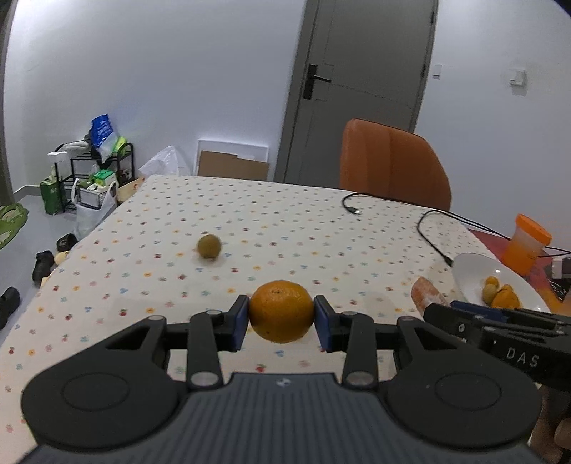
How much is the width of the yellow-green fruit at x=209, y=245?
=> 2.7 cm
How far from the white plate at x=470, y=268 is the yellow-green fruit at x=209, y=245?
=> 36.3 cm
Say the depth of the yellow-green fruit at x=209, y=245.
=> 28.4 cm
